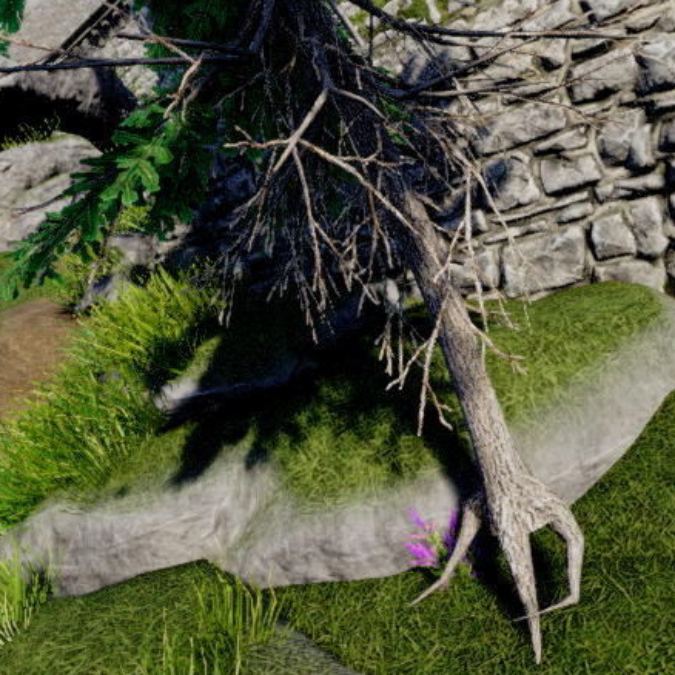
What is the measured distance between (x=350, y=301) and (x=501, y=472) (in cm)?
308

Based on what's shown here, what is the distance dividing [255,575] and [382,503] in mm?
1215

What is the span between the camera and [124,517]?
454 cm

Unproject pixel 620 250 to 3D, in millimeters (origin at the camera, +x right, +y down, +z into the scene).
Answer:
(2882, -893, 4728)

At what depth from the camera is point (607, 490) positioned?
3462 millimetres

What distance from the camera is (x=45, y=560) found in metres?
4.98

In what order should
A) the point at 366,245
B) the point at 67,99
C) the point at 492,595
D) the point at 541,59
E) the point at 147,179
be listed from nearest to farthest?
the point at 147,179
the point at 492,595
the point at 541,59
the point at 366,245
the point at 67,99

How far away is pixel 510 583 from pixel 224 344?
3.58m

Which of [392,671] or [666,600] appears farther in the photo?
[392,671]

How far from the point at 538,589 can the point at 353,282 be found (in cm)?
365

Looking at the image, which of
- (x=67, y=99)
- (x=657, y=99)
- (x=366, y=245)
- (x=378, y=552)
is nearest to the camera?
(x=378, y=552)

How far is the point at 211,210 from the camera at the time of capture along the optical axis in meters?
7.47

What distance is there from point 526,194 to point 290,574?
4.25 meters

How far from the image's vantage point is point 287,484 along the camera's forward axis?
4175 millimetres

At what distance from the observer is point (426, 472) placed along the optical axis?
150 inches

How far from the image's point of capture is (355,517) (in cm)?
381

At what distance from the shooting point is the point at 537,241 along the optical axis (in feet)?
16.9

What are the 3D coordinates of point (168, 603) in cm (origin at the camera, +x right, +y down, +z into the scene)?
(-115, 183, 377)

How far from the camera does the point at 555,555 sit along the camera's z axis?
343cm

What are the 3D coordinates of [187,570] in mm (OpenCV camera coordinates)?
(-1127, 1761, 4099)

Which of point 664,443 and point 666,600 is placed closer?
point 666,600

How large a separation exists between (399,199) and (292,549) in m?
2.75

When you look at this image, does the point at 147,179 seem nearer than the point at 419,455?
Yes
